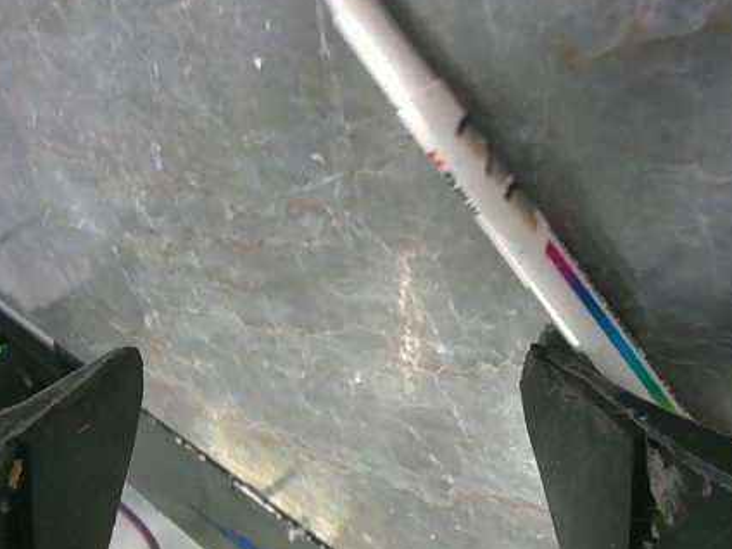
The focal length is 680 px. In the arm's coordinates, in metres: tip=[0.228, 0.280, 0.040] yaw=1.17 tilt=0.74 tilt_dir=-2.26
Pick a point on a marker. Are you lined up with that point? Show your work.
Marker: at (422, 99)
Going straight down, the gripper lands at: (413, 295)
Gap right in the image: about 0.004 m
Gap up in the image: about 0.056 m
Image right, in the arm's axes = (cos(yaw), sin(yaw)) = (cos(1.17), sin(1.17)) = (0.390, 0.921)
Image up, in the arm's axes = (-sin(yaw), cos(yaw)) = (-0.921, 0.390)
Move = gap right * image right + gap up * image up = 0.004 * (0.390, 0.921) + 0.056 * (-0.921, 0.390) = (-0.050, 0.026) m
Goal = tip + move = (0.228, 0.280) + (-0.050, 0.026) = (0.178, 0.306) m
Length of the move = sqrt((-0.050)^2 + 0.026^2) = 0.056 m
Lined up (within 0.02 m)? 0.056 >= 0.02, so no
